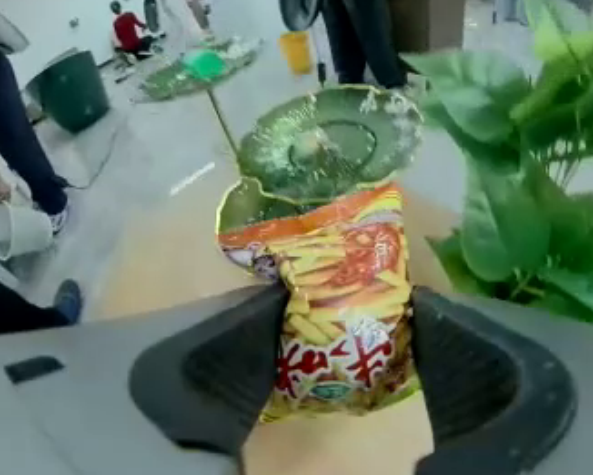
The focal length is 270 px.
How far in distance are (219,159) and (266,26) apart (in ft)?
7.31

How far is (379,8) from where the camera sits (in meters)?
0.94

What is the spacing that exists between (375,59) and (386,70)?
0.09m

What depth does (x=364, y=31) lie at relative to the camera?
1056 millimetres

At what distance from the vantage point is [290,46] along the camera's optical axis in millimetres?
1674

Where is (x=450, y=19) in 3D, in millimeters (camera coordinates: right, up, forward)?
(803, 1127, 998)

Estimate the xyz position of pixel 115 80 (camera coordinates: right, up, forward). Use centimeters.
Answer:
(-268.7, 199.0, 324.7)

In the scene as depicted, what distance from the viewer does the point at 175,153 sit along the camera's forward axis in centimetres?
159.3

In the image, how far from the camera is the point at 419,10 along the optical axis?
35.71 inches

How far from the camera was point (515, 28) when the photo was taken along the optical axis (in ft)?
5.18

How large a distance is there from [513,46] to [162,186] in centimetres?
271.3

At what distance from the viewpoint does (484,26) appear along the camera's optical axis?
5.640 feet

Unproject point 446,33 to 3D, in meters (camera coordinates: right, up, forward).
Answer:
(0.790, 1.057, 1.048)

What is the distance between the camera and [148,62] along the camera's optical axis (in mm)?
3297

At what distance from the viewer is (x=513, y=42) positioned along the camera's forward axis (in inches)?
56.19
